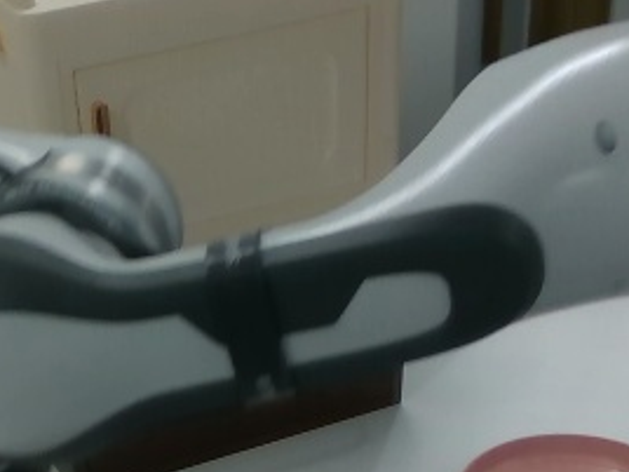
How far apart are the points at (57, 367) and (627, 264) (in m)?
0.229
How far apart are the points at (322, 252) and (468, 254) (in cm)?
5.4
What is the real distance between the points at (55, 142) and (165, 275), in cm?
13.6
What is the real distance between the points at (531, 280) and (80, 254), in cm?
17.8
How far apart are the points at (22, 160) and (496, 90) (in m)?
0.209
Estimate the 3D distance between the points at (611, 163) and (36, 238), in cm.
22.7
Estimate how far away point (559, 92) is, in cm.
55.7
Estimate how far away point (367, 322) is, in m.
0.554
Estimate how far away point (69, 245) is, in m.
0.586
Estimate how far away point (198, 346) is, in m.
0.562
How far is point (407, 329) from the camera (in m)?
0.556
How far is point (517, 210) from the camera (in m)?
0.543
